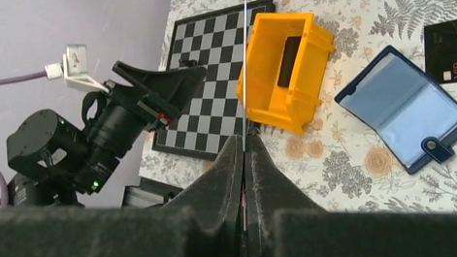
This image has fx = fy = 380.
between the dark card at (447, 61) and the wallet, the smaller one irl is the dark card.
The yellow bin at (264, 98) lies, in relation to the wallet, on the left side of it in the image.
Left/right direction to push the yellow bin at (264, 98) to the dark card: right.
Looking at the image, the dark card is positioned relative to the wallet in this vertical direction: up.
